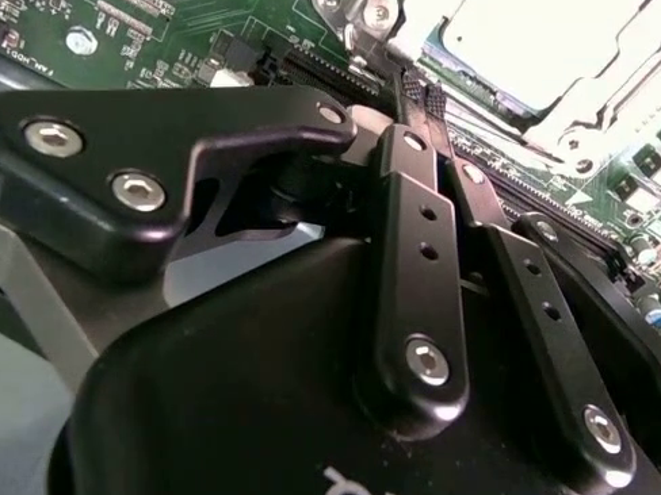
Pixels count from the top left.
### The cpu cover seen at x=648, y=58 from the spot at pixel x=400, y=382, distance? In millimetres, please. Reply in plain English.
The distance of the cpu cover seen at x=648, y=58 from the spot at pixel x=400, y=382 is about 126 millimetres.

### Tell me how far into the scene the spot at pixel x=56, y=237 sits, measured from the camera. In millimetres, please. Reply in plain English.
In camera coordinates, the spot at pixel x=56, y=237 has a depth of 75 millimetres.

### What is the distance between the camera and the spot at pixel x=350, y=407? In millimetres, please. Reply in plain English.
The spot at pixel x=350, y=407 appears at a camera distance of 69 millimetres.

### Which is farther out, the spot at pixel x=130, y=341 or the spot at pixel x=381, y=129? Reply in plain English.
Between the spot at pixel x=130, y=341 and the spot at pixel x=381, y=129, the object deeper in the scene is the spot at pixel x=381, y=129.

